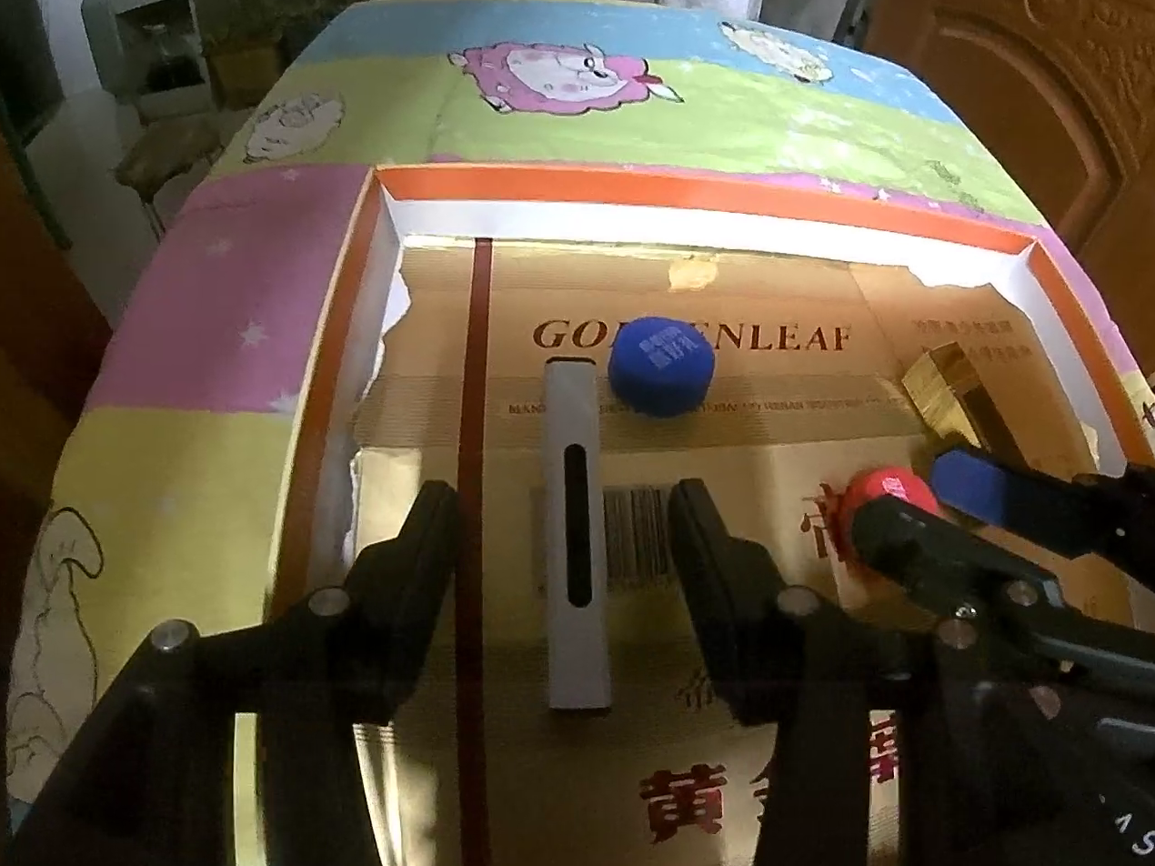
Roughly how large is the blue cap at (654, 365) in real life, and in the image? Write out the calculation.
Physical size ≈ 3.0 cm
Edge pixels: (609, 358), (712, 375)
Size in the image = √((712 − 609)² + (375 − 358)²) = 104 px
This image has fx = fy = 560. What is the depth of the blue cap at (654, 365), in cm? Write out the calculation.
Depth = focal length × physical size ÷ size in the image = 560 × 3.0 ÷ 104 = 16.2 cm
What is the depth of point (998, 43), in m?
0.529
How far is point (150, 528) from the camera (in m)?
0.117
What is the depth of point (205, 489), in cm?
12.8
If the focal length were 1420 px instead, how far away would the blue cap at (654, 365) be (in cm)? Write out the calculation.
Depth = focal length × physical size ÷ size in the image = 1420 × 3.0 ÷ 104 = 41.0 cm
